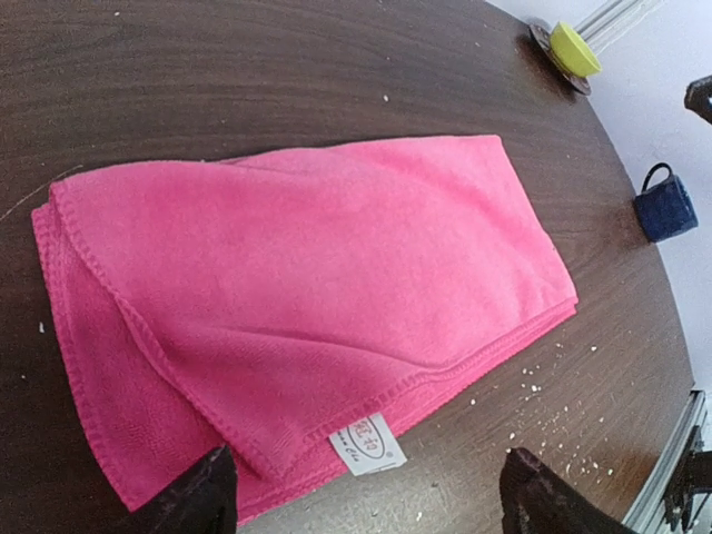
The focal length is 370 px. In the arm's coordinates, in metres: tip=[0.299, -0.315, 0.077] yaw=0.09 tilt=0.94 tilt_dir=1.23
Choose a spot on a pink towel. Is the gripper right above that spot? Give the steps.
Pink towel: pixel (258, 303)
Spot straight below the gripper: (302, 456)
Gap right in the picture ≈ -0.023 m
Gap up in the picture ≈ 0.060 m
Picture right, in the arm's axes = (cos(yaw), sin(yaw)) = (cos(0.09), sin(0.09)) = (0.996, 0.090)
Picture up, in the arm's axes = (-sin(yaw), cos(yaw)) = (-0.090, 0.996)
Move = gap right * picture right + gap up * picture up = -0.023 * (0.996, 0.090) + 0.060 * (-0.090, 0.996) = (-0.028, 0.058) m
New position = tip + move = (0.299, -0.315) + (-0.028, 0.058) = (0.271, -0.257) m
Length of the move = sqrt((-0.028)^2 + 0.058^2) = 0.064 m
Lined up (within 0.02 m)? 0.064 >= 0.02, so no
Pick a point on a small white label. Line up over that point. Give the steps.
Small white label: pixel (367, 445)
Spot straight below the gripper: (302, 456)
Gap right in the picture ≈ 0.026 m
Gap up in the picture ≈ 0.006 m
Picture right, in the arm's axes = (cos(yaw), sin(yaw)) = (cos(0.09), sin(0.09)) = (0.996, 0.090)
Picture up, in the arm's axes = (-sin(yaw), cos(yaw)) = (-0.090, 0.996)
Move = gap right * picture right + gap up * picture up = 0.026 * (0.996, 0.090) + 0.006 * (-0.090, 0.996) = (0.025, 0.008) m
New position = tip + move = (0.299, -0.315) + (0.025, 0.008) = (0.324, -0.307) m
Length of the move = sqrt(0.025^2 + 0.008^2) = 0.026 m
Already lined up (within 0.02 m)? 0.026 >= 0.02, so no
